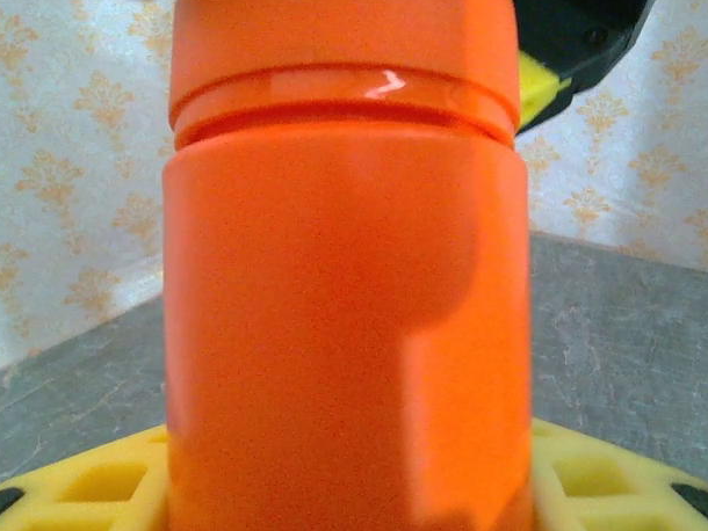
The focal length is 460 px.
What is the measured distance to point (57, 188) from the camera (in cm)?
44.4

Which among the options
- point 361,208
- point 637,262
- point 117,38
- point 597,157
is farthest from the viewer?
point 597,157

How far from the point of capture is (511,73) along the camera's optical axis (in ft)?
0.19

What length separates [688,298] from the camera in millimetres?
461

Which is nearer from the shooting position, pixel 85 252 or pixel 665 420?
pixel 665 420

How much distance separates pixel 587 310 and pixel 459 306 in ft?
1.51

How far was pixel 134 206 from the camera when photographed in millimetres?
506

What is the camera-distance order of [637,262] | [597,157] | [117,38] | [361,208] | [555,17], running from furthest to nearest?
1. [597,157]
2. [637,262]
3. [117,38]
4. [555,17]
5. [361,208]

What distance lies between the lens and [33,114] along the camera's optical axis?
1.358 ft

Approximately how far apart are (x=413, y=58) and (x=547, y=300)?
471 mm

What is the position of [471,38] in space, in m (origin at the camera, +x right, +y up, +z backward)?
(0.014, 0.026, -0.053)

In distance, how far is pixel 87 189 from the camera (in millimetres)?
465

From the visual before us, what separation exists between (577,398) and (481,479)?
0.34 meters

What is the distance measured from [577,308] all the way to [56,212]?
52.9 cm

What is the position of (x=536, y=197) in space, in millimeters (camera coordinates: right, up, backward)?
(265, 98, -660)

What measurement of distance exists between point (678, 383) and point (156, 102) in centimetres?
56.3

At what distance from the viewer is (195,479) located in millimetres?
55

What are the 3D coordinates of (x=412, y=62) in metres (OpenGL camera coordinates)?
(0.006, 0.022, -0.049)

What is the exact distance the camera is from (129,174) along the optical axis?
0.49 metres

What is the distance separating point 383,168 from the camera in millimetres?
48

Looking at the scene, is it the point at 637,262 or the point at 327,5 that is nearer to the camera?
the point at 327,5

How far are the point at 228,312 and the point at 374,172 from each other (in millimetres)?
23

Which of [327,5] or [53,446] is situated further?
[53,446]
